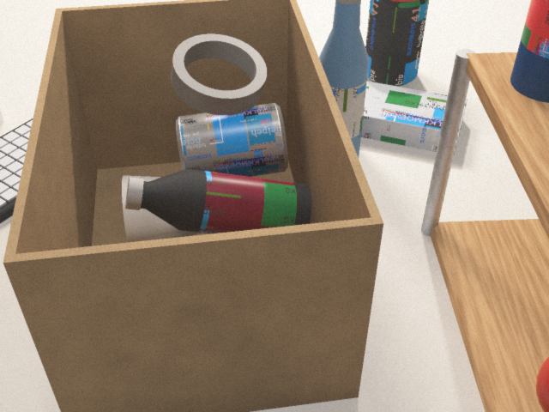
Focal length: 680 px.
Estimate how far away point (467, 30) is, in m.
1.157
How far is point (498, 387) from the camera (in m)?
0.616
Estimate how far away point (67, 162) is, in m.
0.670
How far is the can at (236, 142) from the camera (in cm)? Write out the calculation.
Physical size ≈ 10.9 cm
Edge pixels: (178, 151), (284, 136)
Size in the image = √((284 − 178)² + (151 − 136)²) = 107 px
Distance = focal length × physical size ÷ size in the image = 680 × 10.9 ÷ 107 = 69.3 cm
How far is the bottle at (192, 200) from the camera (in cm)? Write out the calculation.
Physical size ≈ 17.3 cm
Edge pixels: (127, 193), (310, 213)
Size in the image = √((310 − 127)² + (213 − 193)²) = 184 px
Distance = focal length × physical size ÷ size in the image = 680 × 17.3 ÷ 184 = 63.9 cm
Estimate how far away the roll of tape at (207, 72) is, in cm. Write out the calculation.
Physical size ≈ 9.6 cm
Edge pixels: (171, 67), (264, 82)
Size in the image = √((264 − 171)² + (82 − 67)²) = 94 px
Distance = focal length × physical size ÷ size in the image = 680 × 9.6 ÷ 94 = 69.4 cm
